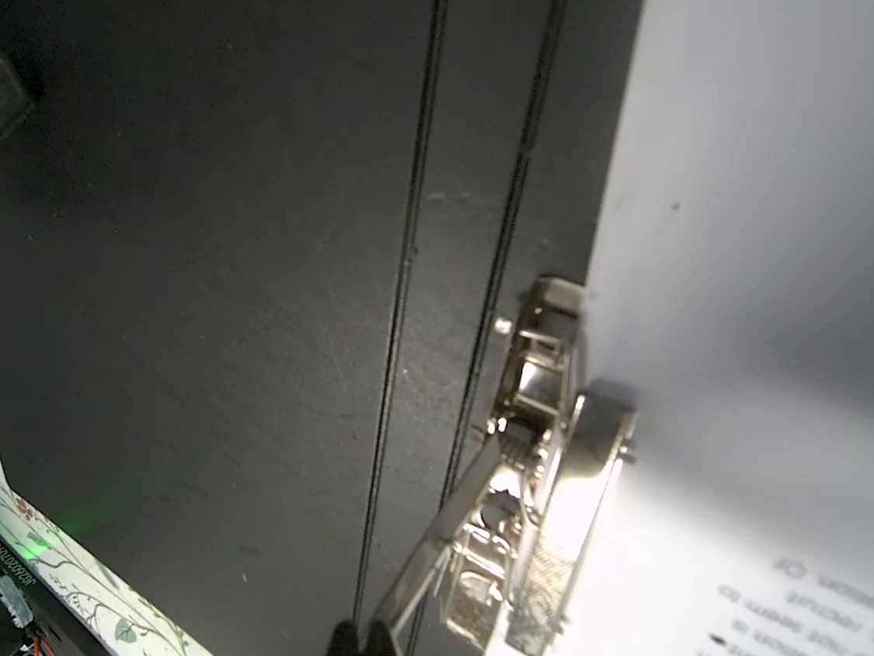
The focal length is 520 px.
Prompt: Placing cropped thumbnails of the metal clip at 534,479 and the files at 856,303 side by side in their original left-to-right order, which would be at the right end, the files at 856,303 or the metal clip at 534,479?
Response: The files.

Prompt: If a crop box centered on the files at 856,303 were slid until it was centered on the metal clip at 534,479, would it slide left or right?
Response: Left.

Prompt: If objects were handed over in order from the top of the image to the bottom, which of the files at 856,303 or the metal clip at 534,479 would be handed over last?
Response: The metal clip.

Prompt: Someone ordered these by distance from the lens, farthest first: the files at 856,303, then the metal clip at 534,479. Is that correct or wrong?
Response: Wrong.

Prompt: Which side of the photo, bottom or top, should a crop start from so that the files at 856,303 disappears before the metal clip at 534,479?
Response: Top.

